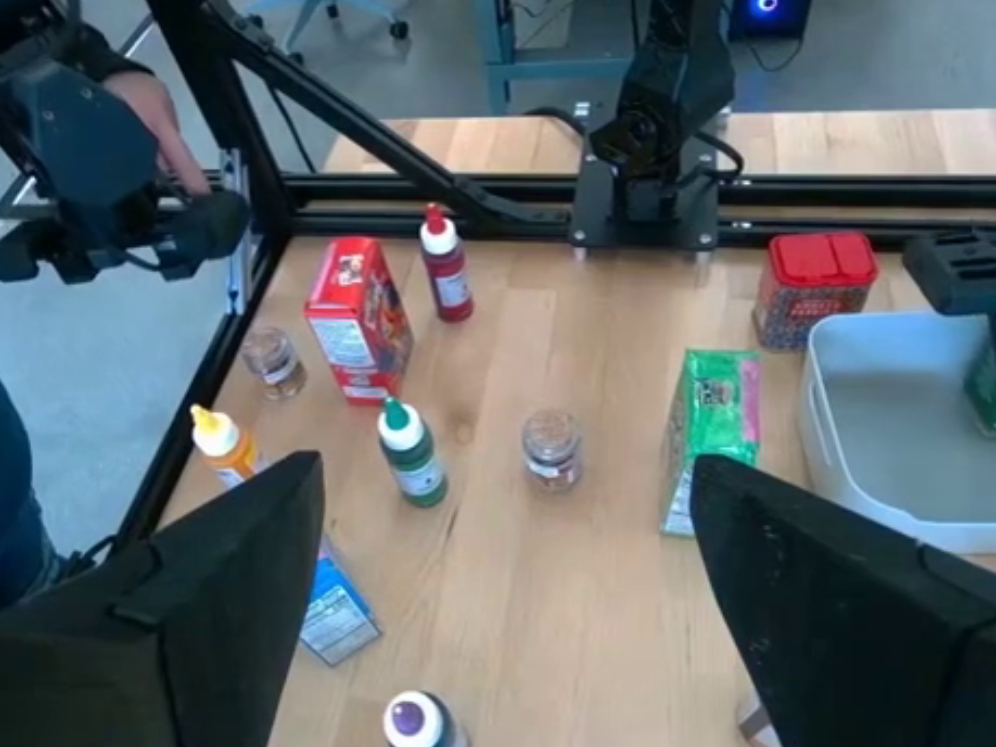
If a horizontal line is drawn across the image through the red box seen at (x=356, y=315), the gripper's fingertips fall below it.
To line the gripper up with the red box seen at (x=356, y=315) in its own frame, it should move 74 mm to the left and 84 mm down.
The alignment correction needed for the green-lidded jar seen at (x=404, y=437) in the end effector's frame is 39 mm to the left and 147 mm down.
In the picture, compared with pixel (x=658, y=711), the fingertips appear higher.
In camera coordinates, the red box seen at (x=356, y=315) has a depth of 489 mm.
